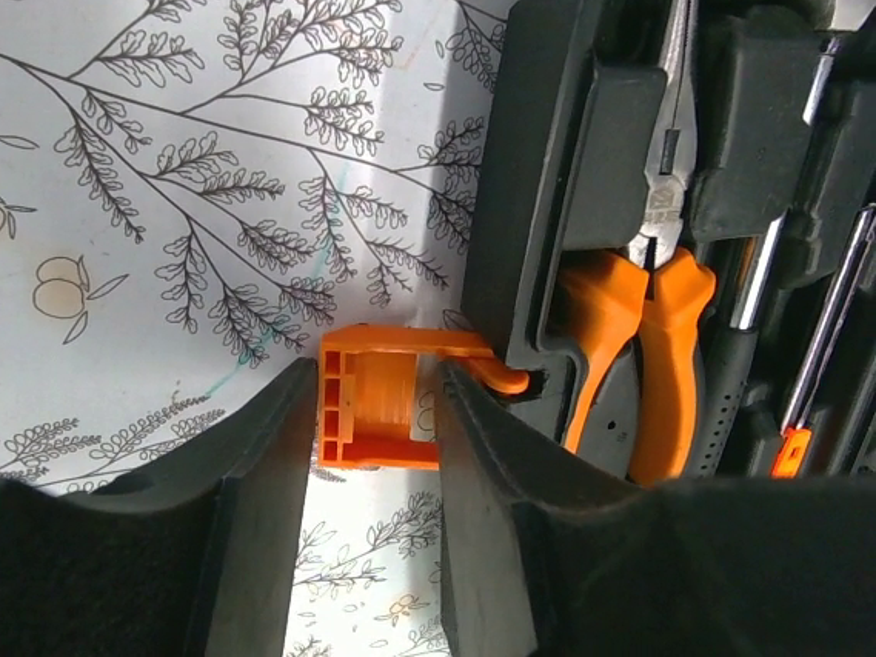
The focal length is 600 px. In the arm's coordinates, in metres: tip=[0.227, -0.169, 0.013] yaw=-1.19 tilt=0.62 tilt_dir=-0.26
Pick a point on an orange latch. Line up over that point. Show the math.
Orange latch: pixel (368, 363)
Going straight down, the gripper lands at: (372, 370)
Gap right in the picture ≈ -0.001 m
Gap up in the picture ≈ 0.003 m
Picture right, in the arm's axes = (cos(yaw), sin(yaw)) = (cos(-1.19), sin(-1.19)) = (0.372, -0.928)
Picture up, in the arm's axes = (-sin(yaw), cos(yaw)) = (0.928, 0.372)
Move = gap right · picture right + gap up · picture up = -0.001 · (0.372, -0.928) + 0.003 · (0.928, 0.372) = (0.002, 0.002) m
New position = tip + move = (0.227, -0.169) + (0.002, 0.002) = (0.229, -0.167) m
Distance to move = √(0.002² + 0.002²) = 0.003 m
Lined up before moving (within 0.02 m)? 0.003 < 0.02, so yes
